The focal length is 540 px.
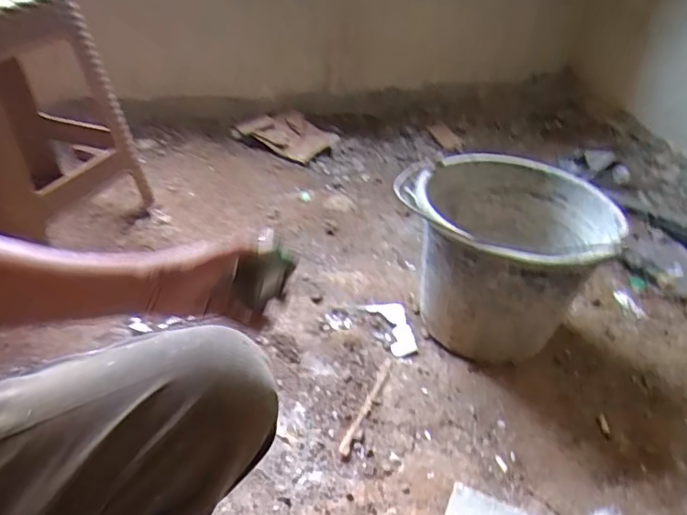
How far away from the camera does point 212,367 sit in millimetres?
391

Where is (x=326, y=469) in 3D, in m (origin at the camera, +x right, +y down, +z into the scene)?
(-0.024, 0.297, 0.763)

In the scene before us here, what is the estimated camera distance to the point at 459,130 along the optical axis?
1662 mm

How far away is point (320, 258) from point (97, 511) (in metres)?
0.81

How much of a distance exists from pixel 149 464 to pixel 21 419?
9.2cm

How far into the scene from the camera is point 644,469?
30.77 inches

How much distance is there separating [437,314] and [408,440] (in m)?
0.23

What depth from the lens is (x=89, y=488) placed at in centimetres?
36.2

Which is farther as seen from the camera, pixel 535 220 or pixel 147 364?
pixel 535 220

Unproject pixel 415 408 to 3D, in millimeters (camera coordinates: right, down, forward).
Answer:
(113, 235, 850)

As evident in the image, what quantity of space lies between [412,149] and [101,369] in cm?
135.3

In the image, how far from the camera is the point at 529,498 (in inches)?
28.84

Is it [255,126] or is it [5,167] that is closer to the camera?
[5,167]

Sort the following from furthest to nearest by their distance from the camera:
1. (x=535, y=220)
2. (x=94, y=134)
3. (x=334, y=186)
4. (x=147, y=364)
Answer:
(x=334, y=186) > (x=94, y=134) > (x=535, y=220) > (x=147, y=364)

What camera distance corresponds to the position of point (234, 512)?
697 millimetres

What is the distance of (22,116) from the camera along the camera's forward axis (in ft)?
3.91

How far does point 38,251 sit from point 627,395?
0.90 meters

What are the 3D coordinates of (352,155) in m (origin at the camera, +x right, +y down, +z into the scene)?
(0.025, -0.279, 1.483)

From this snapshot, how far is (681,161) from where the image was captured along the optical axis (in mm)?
1542

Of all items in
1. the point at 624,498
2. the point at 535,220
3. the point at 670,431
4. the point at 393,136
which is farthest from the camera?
the point at 393,136

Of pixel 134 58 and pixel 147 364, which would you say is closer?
pixel 147 364

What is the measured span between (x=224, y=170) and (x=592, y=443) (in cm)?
104.7

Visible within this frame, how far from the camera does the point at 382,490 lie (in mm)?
733
